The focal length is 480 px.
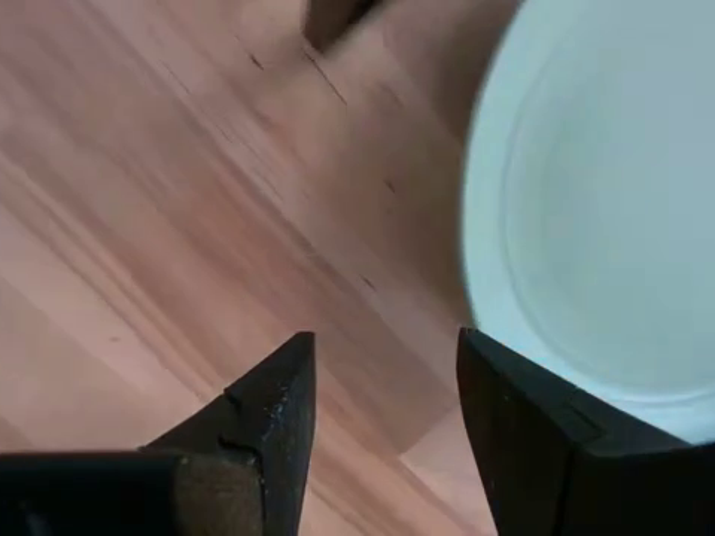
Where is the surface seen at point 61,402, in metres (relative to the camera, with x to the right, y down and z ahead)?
(-0.097, 0.044, 0.155)

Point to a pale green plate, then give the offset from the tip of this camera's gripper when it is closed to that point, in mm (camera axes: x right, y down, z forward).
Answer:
[647, 209], offset (98, -40, 68)

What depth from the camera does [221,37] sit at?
0.140 meters

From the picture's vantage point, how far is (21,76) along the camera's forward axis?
0.133 metres

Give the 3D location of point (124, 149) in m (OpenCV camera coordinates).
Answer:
(-0.070, -0.035, 0.142)

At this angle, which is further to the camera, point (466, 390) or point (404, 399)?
point (404, 399)

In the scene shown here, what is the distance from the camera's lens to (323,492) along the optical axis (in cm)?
18.1

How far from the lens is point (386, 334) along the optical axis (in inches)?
6.73

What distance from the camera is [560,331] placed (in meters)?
0.179

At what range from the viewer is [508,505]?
8.1 centimetres

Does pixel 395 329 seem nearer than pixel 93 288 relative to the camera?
No

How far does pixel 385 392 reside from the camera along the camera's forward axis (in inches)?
6.93

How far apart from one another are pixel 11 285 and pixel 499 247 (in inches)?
6.04

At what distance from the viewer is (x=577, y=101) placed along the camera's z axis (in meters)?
0.163

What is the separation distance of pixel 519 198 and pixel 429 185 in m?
0.030

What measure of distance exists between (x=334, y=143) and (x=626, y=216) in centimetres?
10.9

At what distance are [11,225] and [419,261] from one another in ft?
0.420
